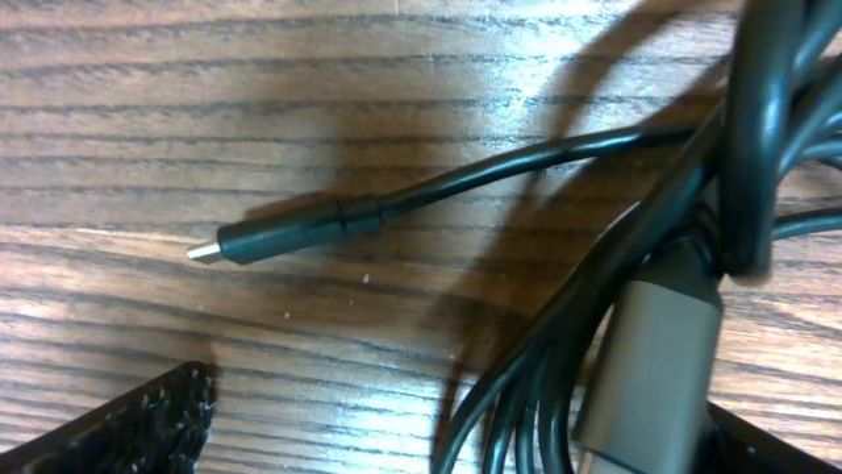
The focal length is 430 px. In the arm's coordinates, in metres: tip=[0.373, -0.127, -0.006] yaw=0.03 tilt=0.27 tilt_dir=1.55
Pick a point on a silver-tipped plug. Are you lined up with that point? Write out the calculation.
Silver-tipped plug: at (205, 252)
Spot straight below the gripper: (417, 381)
Error right in the picture: about -0.046 m
Error up in the picture: about 0.029 m
Picture right, in the arm's axes = (cos(yaw), sin(yaw)) = (cos(0.03), sin(0.03)) = (1.000, 0.030)
Picture up, in the arm's axes = (-sin(yaw), cos(yaw)) = (-0.030, 1.000)
Move = error right * picture right + error up * picture up = -0.046 * (1.000, 0.030) + 0.029 * (-0.030, 1.000) = (-0.047, 0.028) m
Goal = tip + move = (0.373, -0.127) + (-0.047, 0.028) = (0.326, -0.099) m
Distance to move = sqrt((-0.047)^2 + 0.028^2) = 0.055 m
Lined up (within 0.02 m)? 0.055 >= 0.02, so no
